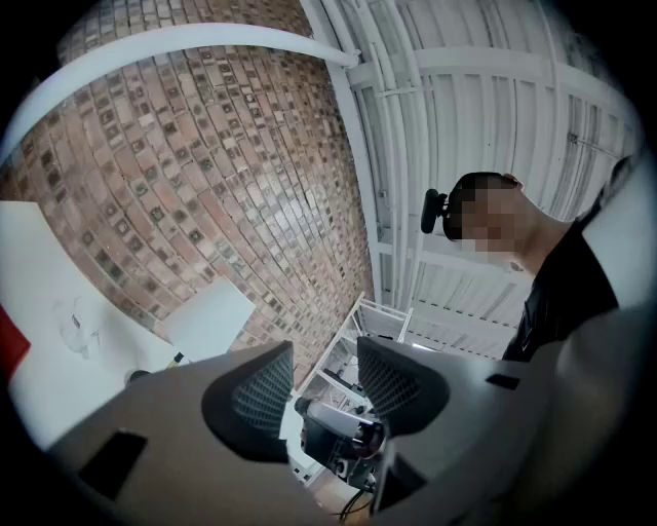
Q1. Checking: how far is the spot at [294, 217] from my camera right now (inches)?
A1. 35.1

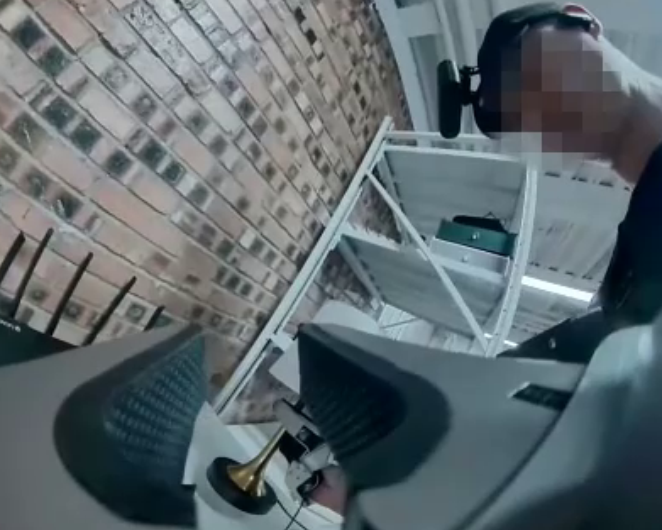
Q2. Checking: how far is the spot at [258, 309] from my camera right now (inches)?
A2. 34.6

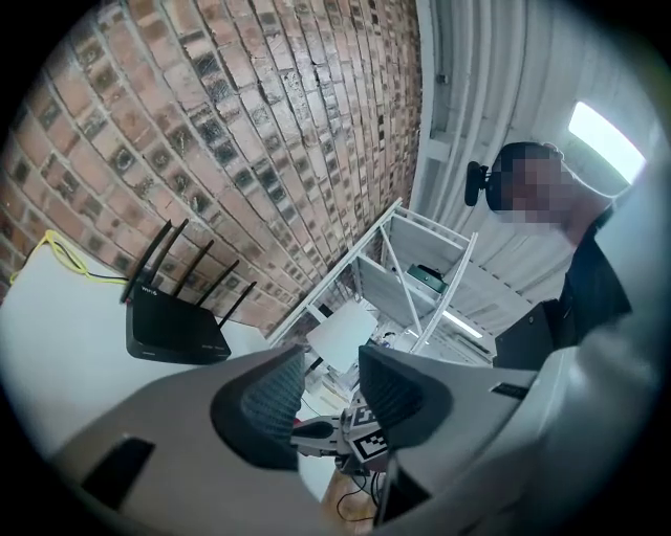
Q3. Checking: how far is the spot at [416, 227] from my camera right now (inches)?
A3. 42.3

